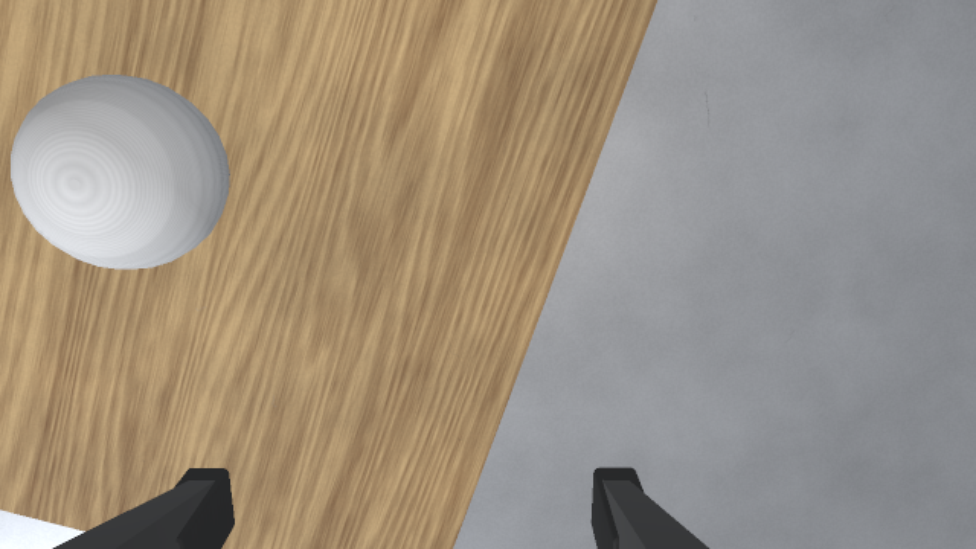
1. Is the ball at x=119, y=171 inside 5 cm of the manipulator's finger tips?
no
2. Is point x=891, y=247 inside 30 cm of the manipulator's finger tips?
yes
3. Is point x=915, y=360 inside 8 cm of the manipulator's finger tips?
no
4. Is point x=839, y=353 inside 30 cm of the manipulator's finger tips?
yes
